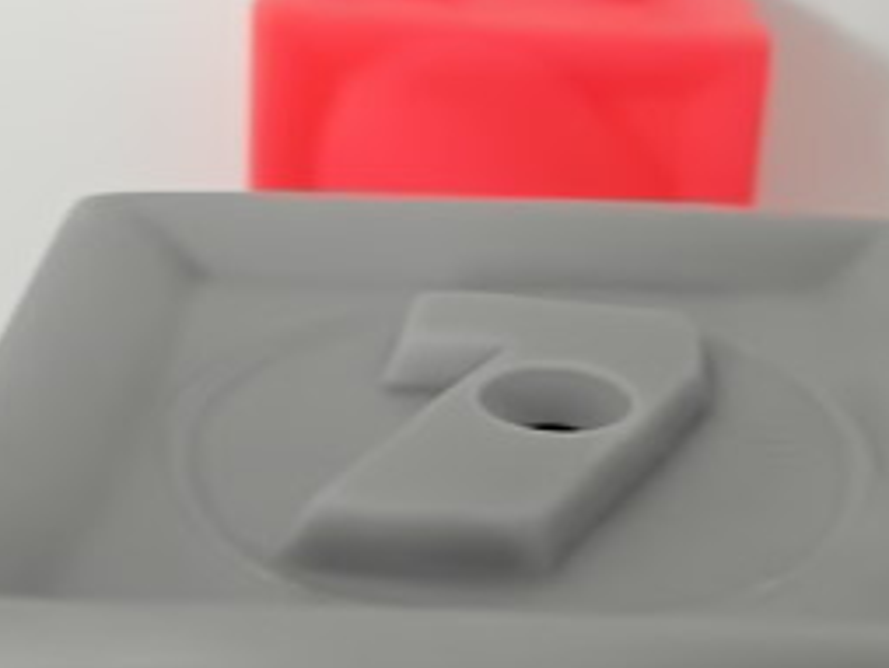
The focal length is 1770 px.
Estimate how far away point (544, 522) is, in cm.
7.6
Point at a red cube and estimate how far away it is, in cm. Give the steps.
Pixel: (418, 68)
Edge pixels: (252, 59), (763, 75)
Size in the image = √((763 - 252)² + (75 - 59)²) = 511 px
True size ≈ 5.3 cm
Distance from the camera = focal length × true size / size in the image = 1770 × 5.3 / 511 = 18.4 cm
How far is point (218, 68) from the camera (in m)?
0.231
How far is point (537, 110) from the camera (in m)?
0.183
